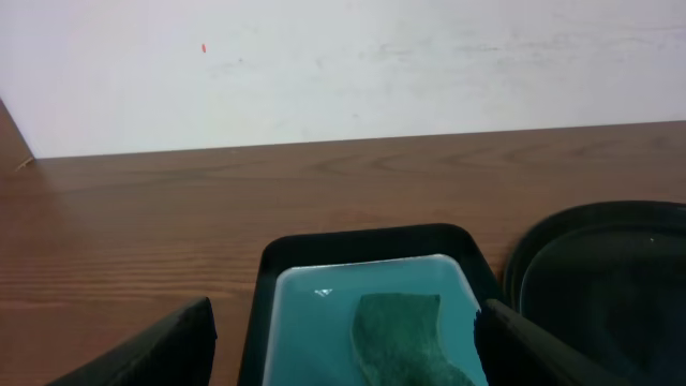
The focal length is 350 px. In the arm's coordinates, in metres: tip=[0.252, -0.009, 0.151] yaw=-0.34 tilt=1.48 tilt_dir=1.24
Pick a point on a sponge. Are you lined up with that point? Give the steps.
Sponge: pixel (402, 332)
Going straight down, the gripper lands: below the image
Gap right in the image ≈ 0.034 m
Gap up in the image ≈ 0.092 m
Image right, in the arm's axes = (cos(yaw), sin(yaw)) = (cos(-0.34), sin(-0.34)) = (0.943, -0.333)
Image up, in the arm's axes = (-sin(yaw), cos(yaw)) = (0.333, 0.943)
Move = gap right × image right + gap up × image up = 0.034 × (0.943, -0.333) + 0.092 × (0.333, 0.943) = (0.063, 0.075) m
New position = tip + move = (0.252, -0.009) + (0.063, 0.075) = (0.315, 0.066) m
Length of the move = √(0.063² + 0.075²) = 0.098 m
Lined up (within 0.02 m)? 0.098 ≥ 0.02, so no
